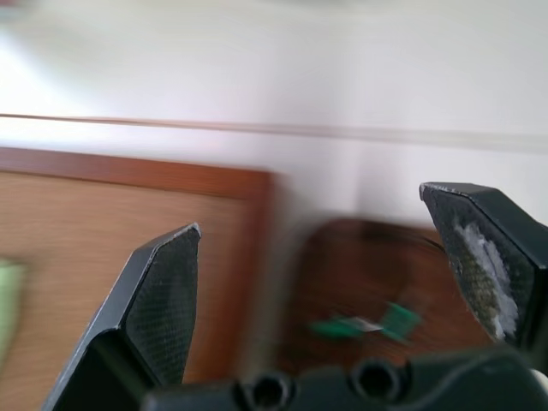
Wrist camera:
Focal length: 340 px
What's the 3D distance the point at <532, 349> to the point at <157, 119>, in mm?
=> 197 millimeters
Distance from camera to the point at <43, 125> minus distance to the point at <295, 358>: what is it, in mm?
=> 74 millimeters
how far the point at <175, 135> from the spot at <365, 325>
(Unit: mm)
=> 140 millimeters
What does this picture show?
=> It shows two black gripper fingers in front of a blurry scene with a wood-framed tan panel, a dark brown surface holding a small green and white item, and a white background.
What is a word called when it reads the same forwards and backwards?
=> A palindrome
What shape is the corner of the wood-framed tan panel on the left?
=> Roughly a right angle
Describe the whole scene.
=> A black gripper with two textured fingers reaches in from the bottom, and the right finger has a worn, whitish patch. Behind it, out of focus, are a tan panel with a reddish-brown wooden frame on the left and a dark brown surface with a small green and white item on the right. The upper part of the view is a plain white area crossed by a thin line.
